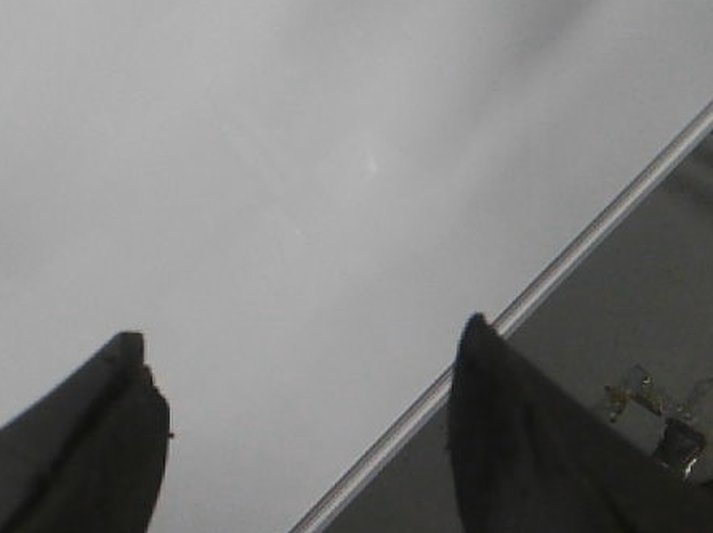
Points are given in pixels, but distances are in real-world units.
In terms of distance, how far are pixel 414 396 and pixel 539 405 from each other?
363 mm

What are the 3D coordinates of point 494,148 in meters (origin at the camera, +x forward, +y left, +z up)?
(0.417, -0.073, 0.063)

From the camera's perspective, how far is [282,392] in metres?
0.400

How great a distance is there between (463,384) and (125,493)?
47mm

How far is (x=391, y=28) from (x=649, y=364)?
0.926 metres

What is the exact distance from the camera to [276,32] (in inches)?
12.81

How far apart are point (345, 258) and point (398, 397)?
101 millimetres

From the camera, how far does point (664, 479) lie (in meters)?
0.082

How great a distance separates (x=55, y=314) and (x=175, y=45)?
12.0 cm

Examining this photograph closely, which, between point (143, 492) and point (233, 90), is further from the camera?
point (233, 90)

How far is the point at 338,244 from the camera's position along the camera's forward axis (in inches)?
15.14

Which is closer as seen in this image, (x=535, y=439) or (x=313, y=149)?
(x=535, y=439)

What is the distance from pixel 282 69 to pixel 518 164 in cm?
15.8

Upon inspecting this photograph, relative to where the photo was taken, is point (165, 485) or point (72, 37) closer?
point (72, 37)

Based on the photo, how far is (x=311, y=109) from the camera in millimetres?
349

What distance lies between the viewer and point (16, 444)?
0.083 metres

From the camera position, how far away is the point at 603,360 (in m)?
1.162

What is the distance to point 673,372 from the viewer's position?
1149 millimetres

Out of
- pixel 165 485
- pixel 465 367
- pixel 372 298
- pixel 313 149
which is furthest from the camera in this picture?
pixel 372 298

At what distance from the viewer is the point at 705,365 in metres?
1.147

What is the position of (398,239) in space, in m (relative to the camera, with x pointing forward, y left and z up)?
(0.404, -0.021, 0.014)

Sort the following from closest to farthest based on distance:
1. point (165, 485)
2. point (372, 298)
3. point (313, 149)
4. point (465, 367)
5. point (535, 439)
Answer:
1. point (535, 439)
2. point (465, 367)
3. point (313, 149)
4. point (165, 485)
5. point (372, 298)

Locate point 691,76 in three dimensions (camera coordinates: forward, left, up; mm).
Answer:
(486, -203, 116)
